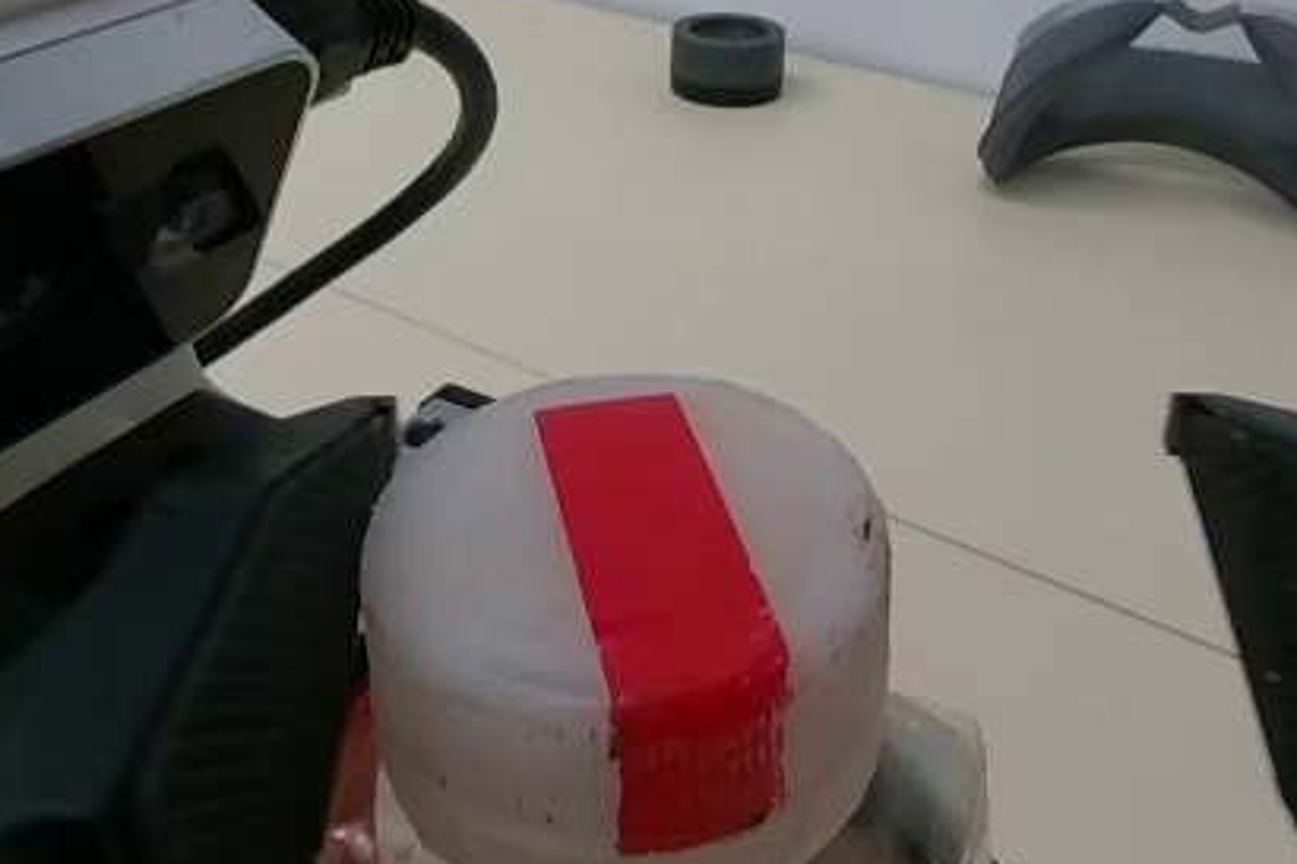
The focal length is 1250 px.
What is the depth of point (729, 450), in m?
0.10
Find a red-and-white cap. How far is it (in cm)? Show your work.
Pixel: (627, 571)
Endpoints: (371, 650), (887, 650)
Span in the image = 887 - 371 = 516 px
Physical span: about 3.8 cm
Distance = focal length * physical span / span in the image = 1250 * 3.8 / 516 = 9.2 cm
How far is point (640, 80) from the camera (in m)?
0.71
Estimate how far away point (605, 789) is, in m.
0.08
